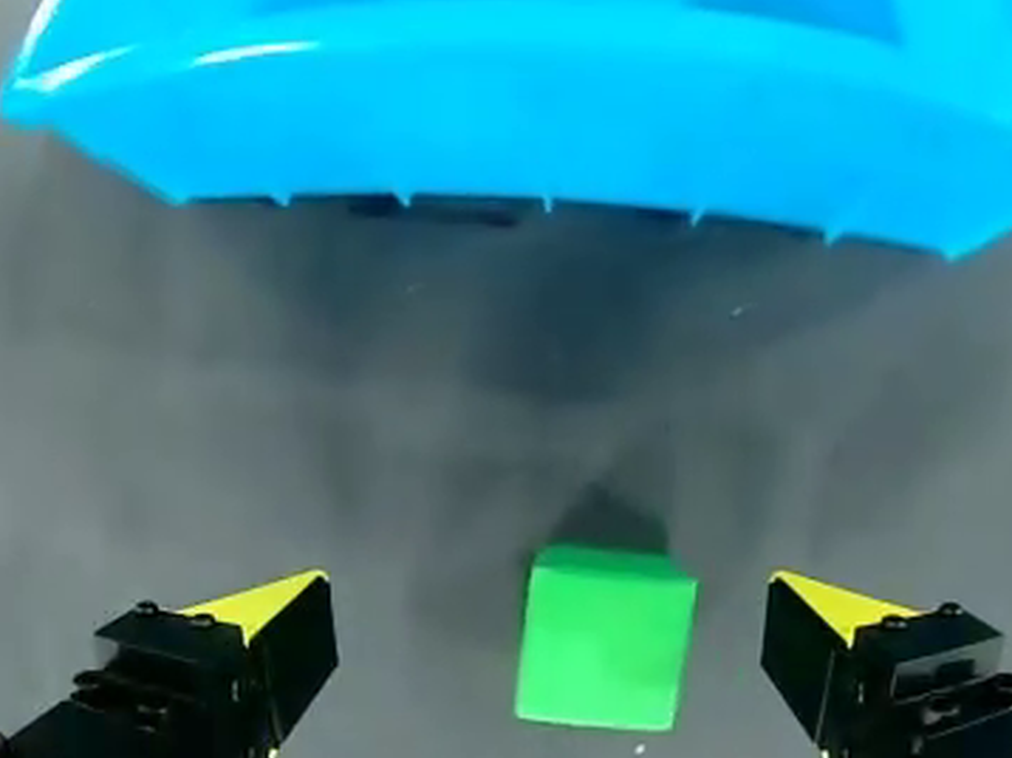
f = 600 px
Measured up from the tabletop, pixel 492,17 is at 7cm.
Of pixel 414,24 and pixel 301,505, pixel 301,505 is lower.
